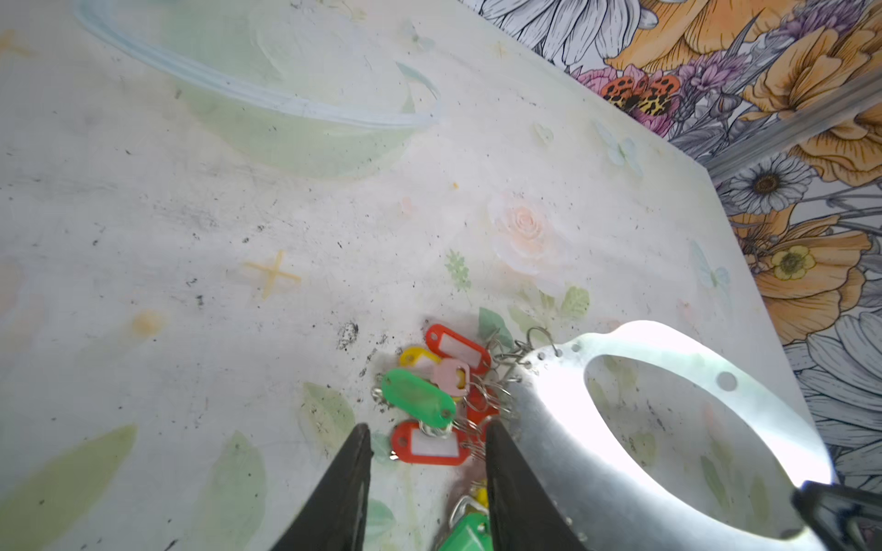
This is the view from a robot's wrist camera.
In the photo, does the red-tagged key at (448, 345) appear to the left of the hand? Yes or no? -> No
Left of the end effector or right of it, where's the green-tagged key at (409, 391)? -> Left
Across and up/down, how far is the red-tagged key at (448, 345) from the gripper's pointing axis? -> 1.6 cm right / 6.5 cm down
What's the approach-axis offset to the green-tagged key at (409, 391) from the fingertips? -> 7.5 cm
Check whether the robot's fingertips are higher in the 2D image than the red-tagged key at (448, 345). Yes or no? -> No
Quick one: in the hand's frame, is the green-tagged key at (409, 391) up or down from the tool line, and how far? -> 6.1 cm down
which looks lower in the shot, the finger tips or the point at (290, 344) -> The finger tips
